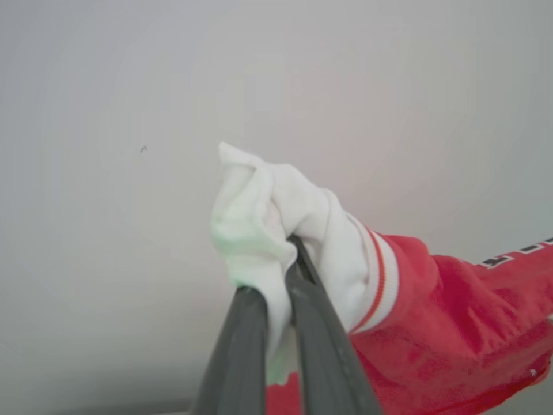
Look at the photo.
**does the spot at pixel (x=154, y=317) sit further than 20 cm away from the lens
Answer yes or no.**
yes

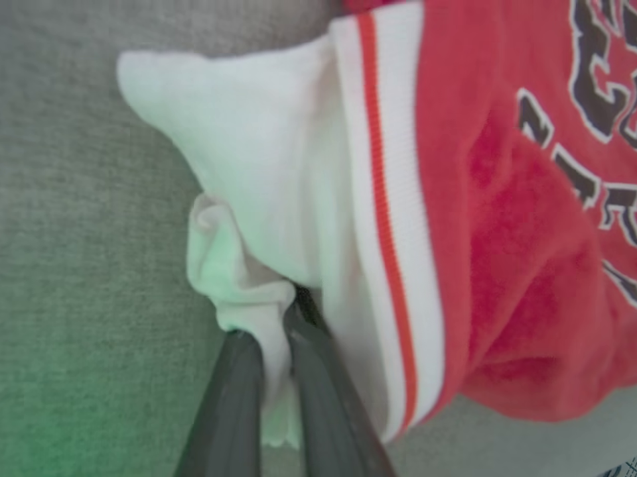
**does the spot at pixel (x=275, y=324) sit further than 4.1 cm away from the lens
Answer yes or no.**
yes

